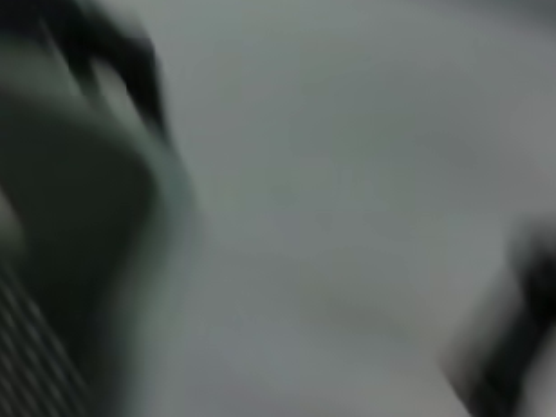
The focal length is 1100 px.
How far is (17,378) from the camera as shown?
38.0cm

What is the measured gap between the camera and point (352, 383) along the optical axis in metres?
0.51

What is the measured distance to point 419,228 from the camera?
23.66 inches

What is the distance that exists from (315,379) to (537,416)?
10.2 cm

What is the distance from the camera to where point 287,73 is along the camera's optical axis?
68.8 centimetres

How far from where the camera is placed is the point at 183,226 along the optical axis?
27.8 centimetres

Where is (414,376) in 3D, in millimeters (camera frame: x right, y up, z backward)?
(63, -78, -521)

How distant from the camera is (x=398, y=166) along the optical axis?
63.7 cm

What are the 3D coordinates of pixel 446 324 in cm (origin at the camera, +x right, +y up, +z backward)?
(8.2, -5.7, -55.1)

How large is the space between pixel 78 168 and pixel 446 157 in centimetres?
37.1

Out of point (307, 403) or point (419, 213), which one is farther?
point (419, 213)

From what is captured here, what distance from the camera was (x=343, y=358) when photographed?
0.52 m

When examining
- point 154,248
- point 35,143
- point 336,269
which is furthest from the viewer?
point 336,269

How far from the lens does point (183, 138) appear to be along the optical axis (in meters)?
0.62

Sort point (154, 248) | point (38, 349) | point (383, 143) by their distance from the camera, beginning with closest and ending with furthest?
point (154, 248)
point (38, 349)
point (383, 143)

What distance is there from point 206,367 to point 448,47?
340mm

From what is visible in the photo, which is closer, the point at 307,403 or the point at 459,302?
the point at 307,403

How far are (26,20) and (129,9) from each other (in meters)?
0.24

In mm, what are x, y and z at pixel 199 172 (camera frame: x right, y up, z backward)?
(-43, 20, -599)

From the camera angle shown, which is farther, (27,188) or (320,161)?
(320,161)

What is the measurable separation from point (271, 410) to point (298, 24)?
1.065 feet

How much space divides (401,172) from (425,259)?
7.0 cm

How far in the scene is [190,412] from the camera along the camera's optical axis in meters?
0.48
